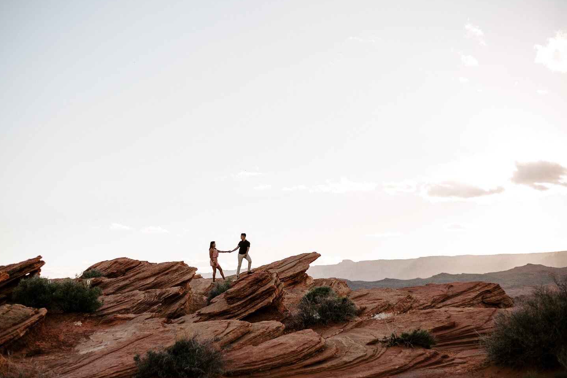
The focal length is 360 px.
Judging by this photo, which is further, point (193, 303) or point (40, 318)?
point (193, 303)

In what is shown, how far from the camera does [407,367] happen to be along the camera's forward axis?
38.4 ft

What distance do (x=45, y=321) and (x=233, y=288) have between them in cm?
804

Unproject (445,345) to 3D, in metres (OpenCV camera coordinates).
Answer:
(6.63, 6.44, 14.92)

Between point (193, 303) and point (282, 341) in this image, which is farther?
point (193, 303)

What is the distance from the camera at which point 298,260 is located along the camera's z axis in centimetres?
2728

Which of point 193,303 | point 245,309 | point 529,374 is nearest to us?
point 529,374

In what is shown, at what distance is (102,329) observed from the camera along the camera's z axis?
15478mm

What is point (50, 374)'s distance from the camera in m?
10.0

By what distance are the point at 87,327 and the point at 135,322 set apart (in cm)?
207

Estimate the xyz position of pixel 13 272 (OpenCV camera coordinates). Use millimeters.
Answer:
(-11883, 3691, 15596)

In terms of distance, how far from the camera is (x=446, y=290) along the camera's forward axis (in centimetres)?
2615

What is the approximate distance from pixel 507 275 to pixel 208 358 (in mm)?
74336

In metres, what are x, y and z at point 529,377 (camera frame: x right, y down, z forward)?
(5.64, 4.35, 8.37)

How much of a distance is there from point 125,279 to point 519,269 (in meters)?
77.1

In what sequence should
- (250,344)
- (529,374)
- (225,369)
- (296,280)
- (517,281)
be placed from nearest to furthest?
(529,374), (225,369), (250,344), (296,280), (517,281)

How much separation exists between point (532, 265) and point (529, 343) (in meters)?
80.4

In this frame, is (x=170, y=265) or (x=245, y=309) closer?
(x=245, y=309)

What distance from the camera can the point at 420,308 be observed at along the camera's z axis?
72.6ft

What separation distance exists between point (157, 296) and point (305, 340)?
34.3 ft

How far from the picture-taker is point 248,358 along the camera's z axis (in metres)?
11.8

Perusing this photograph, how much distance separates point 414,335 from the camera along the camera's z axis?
13.9 meters

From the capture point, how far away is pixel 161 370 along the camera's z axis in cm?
1066
